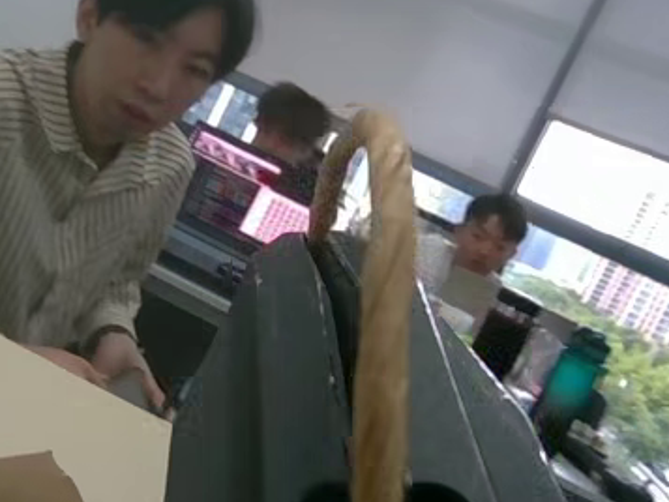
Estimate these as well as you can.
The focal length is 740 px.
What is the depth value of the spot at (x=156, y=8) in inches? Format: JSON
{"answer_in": 29.9}
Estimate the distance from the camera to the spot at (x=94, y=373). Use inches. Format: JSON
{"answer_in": 35.6}
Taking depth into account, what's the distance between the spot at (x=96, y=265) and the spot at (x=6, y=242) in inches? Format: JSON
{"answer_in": 4.9}
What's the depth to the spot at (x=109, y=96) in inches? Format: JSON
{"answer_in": 31.7}
